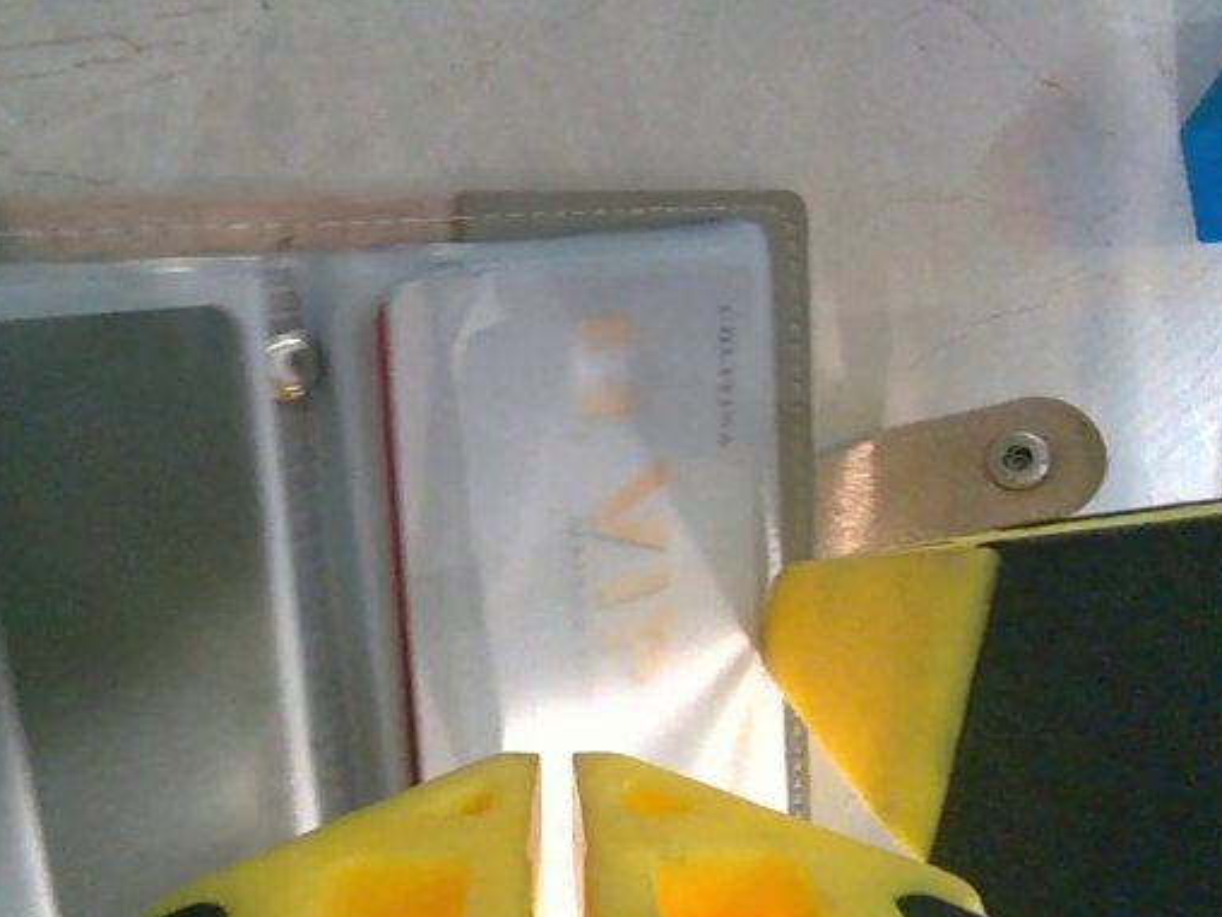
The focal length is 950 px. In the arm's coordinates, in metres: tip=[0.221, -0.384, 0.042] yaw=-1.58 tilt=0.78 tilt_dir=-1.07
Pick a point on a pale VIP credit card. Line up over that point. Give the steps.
Pale VIP credit card: at (588, 516)
Going straight down, the gripper lands at: (442, 741)
Gap right in the image ≈ 0.021 m
Gap up in the image ≈ 0.023 m
Image right, in the arm's axes = (cos(yaw), sin(yaw)) = (cos(-1.58), sin(-1.58)) = (-0.009, -1.000)
Image up, in the arm's axes = (-sin(yaw), cos(yaw)) = (1.000, -0.009)
Move = gap right × image right + gap up × image up = 0.021 × (-0.009, -1.000) + 0.023 × (1.000, -0.009) = (0.023, -0.021) m
Target = tip + move = (0.221, -0.384) + (0.023, -0.021) = (0.244, -0.405) m
Length of the move = √(0.023² + (-0.021)²) = 0.031 m
Lined up before moving (within 0.02 m)? 0.031 ≥ 0.02, so no
